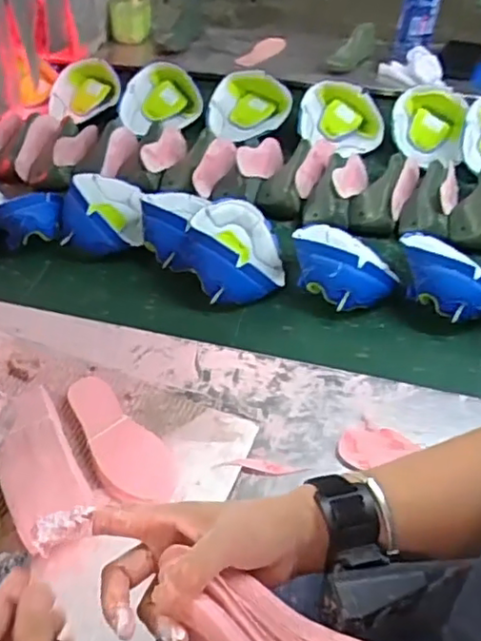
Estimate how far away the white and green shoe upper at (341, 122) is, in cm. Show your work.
Edge pixels: (297, 124), (384, 124)
Actual size ≈ 16.1 cm
Size in pixels = 384 − 297 = 87 px
Focal length ≈ 620 px
Distance = focal length × actual size / size in pixels = 620 × 16.1 / 87 = 114.7 cm
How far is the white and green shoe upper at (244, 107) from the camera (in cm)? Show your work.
Edge pixels: (207, 107), (292, 107)
Actual size ≈ 16.2 cm
Size in pixels = 292 − 207 = 85 px
Distance = focal length × actual size / size in pixels = 620 × 16.2 / 85 = 118.2 cm
